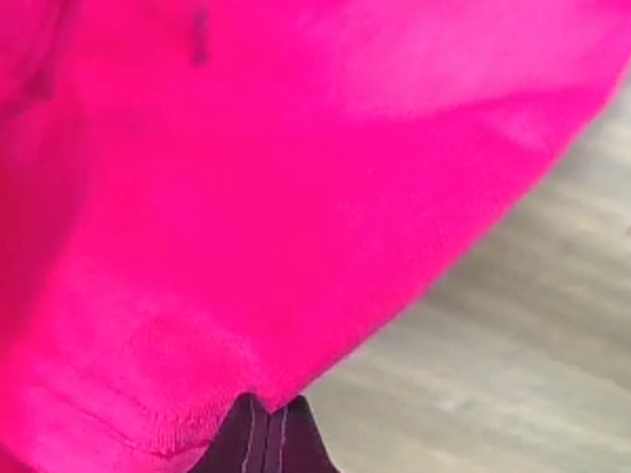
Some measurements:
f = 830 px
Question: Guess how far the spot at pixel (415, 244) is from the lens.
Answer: 19.4 centimeters

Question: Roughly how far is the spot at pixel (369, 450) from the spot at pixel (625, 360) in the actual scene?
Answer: 7.6 centimeters

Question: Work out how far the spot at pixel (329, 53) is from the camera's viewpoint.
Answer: 19.6 centimeters

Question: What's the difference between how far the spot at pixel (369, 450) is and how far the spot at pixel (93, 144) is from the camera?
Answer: 3.6 centimeters

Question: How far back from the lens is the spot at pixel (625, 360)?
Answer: 21.0 centimeters

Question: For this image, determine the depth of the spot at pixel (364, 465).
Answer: 24.0 centimeters

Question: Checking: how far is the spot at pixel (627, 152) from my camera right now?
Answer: 19.4 centimeters

